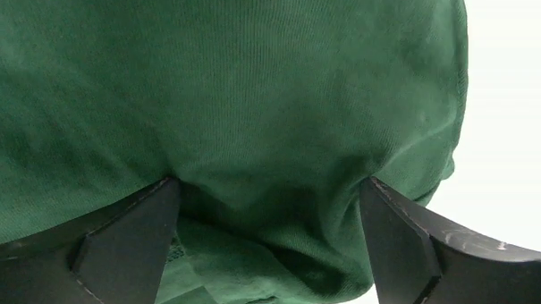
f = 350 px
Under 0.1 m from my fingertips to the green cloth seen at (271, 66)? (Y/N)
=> Y
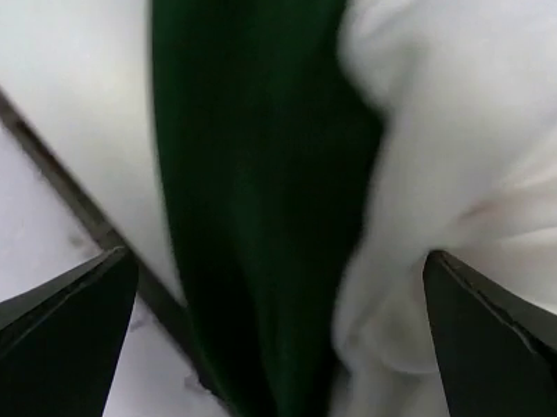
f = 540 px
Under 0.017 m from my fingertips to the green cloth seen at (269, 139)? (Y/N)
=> N
